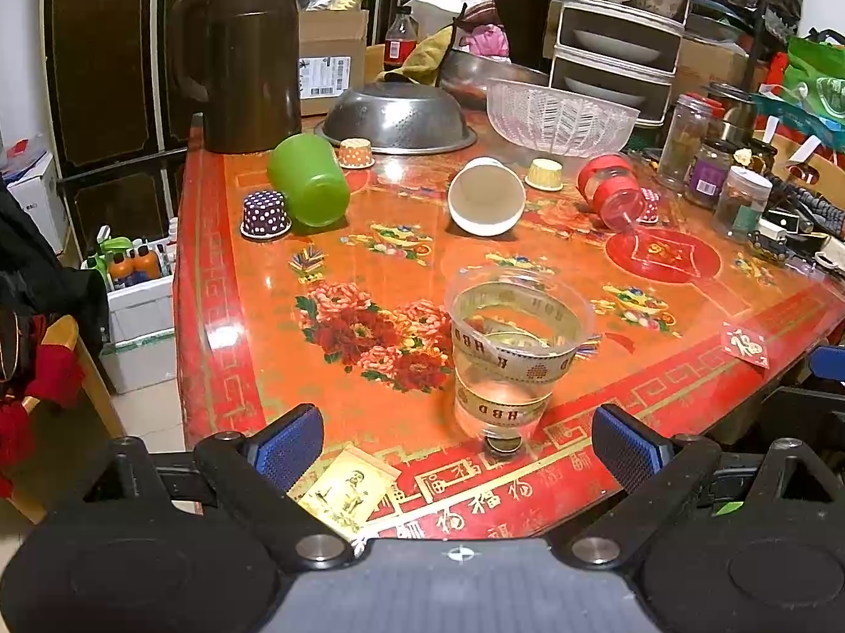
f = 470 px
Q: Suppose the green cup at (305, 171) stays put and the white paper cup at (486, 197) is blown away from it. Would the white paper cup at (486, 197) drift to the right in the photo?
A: Yes.
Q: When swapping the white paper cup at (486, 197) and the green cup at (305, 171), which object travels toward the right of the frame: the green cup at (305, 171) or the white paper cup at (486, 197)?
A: The green cup.
